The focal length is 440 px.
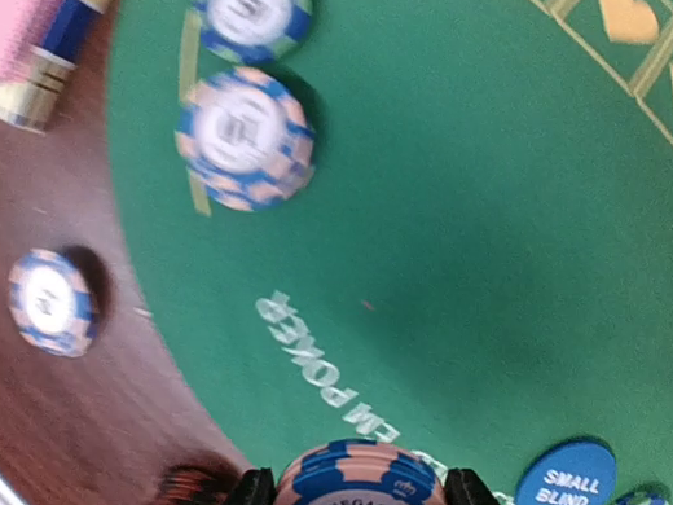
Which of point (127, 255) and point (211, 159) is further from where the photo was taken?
point (127, 255)

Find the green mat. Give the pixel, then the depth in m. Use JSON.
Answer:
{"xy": [488, 250], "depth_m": 0.147}

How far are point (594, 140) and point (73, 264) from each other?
0.202m

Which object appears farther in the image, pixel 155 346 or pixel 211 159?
pixel 155 346

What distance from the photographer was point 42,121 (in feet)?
0.497

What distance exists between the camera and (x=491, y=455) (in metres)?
0.154

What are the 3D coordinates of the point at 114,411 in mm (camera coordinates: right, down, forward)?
(-96, 68, 164)

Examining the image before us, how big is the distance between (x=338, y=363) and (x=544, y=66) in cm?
13.3

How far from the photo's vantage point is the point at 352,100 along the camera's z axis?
14.5 cm

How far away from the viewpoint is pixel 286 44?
0.449 ft

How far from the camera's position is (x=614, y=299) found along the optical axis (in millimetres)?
146

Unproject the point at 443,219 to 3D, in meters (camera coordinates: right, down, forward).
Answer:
(0.036, -0.011, 0.147)

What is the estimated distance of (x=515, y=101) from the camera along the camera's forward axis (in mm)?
142

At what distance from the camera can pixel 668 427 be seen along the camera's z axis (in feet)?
0.490

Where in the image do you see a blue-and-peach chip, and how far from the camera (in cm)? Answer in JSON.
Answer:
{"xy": [359, 503], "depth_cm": 7.7}

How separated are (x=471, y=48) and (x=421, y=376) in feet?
0.393

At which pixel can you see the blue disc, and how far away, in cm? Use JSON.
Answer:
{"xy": [566, 486], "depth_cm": 15.0}

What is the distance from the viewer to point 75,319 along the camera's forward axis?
14.8cm

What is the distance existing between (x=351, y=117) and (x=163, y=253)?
0.084 metres
